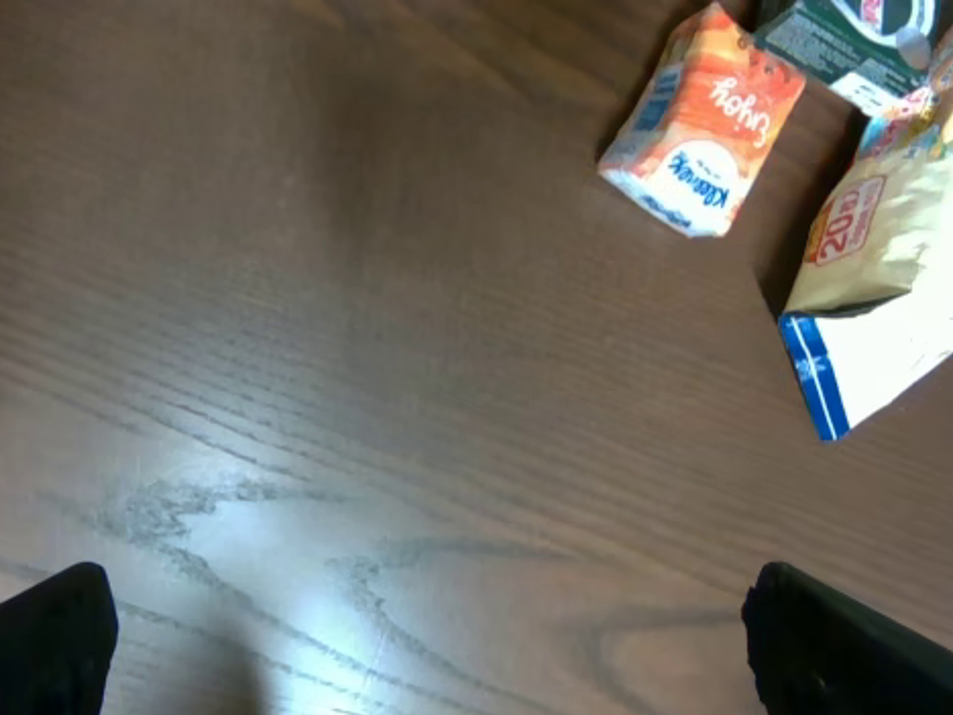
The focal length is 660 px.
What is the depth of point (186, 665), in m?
0.284
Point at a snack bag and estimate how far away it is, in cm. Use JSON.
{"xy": [685, 159], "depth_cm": 24.7}
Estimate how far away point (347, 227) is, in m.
0.267
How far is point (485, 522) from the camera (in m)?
0.295
